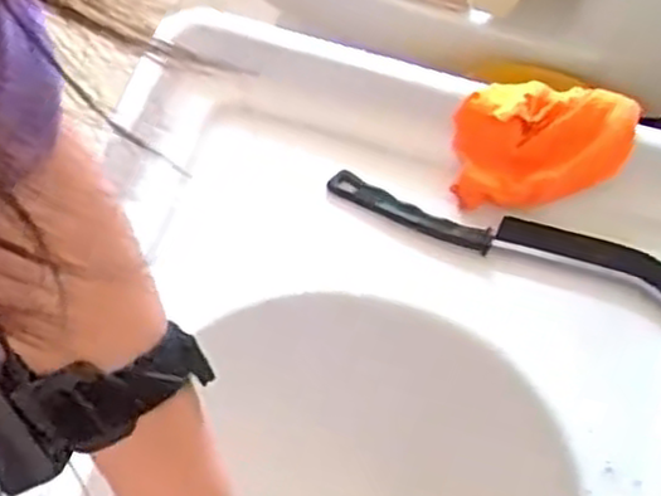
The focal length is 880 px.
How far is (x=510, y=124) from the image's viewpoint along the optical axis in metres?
0.530

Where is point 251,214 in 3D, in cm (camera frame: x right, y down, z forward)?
(-5.1, -2.1, 56.0)

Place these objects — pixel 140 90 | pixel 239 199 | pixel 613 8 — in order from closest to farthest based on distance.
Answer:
pixel 140 90
pixel 239 199
pixel 613 8

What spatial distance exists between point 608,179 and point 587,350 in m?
0.107

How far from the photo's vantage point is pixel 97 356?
32.3cm

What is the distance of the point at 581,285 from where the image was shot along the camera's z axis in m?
0.534

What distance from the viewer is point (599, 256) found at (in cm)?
53.4

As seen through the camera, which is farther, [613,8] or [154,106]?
[613,8]

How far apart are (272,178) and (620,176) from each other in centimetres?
21.7

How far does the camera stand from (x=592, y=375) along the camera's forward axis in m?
0.517

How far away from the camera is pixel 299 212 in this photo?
22.07 inches

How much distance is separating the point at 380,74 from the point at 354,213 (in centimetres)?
8.8

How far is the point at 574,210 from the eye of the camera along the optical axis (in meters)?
0.547

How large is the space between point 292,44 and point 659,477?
336mm

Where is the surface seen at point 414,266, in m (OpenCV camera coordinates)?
(0.052, 0.011, 0.545)

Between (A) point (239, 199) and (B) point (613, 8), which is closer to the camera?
(A) point (239, 199)

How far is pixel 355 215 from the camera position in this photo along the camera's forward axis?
0.556m

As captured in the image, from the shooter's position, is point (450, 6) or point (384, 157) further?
point (450, 6)

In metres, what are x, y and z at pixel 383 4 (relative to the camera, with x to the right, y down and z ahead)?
(0.063, -0.290, 1.044)

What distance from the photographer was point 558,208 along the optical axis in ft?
1.792

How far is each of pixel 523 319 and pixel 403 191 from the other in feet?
0.357

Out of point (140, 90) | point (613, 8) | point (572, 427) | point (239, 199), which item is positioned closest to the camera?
point (140, 90)

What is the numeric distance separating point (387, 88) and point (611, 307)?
0.192 meters
